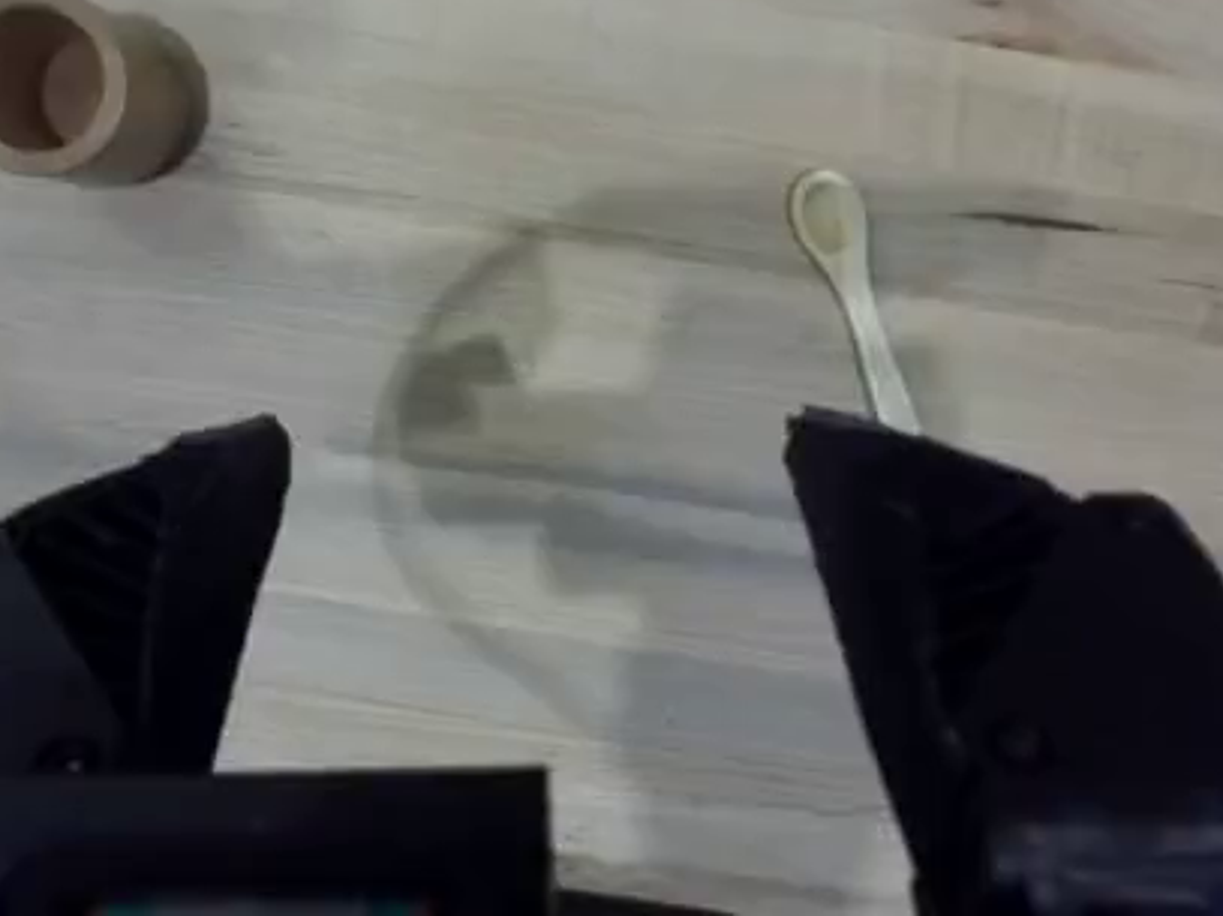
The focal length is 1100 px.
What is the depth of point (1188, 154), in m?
0.393
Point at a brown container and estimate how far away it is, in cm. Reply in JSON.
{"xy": [49, 82], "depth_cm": 39.4}
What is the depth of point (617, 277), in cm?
39.7
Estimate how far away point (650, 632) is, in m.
0.410
